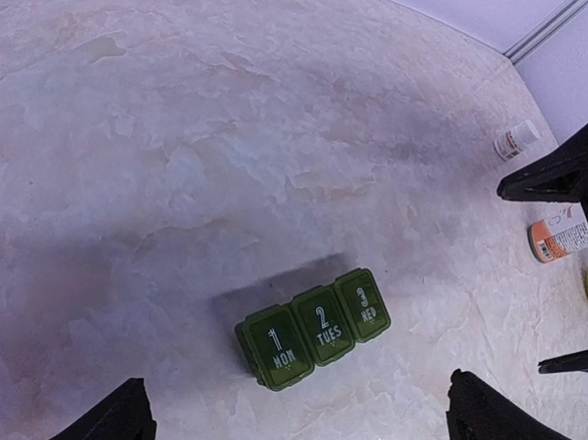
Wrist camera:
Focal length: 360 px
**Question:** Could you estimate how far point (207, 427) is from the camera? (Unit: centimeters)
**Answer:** 16.1 cm.

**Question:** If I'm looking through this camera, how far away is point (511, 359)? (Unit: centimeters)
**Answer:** 27.7 cm.

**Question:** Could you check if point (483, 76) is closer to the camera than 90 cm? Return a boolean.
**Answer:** True

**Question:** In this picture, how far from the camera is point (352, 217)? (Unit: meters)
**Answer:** 0.256 m.

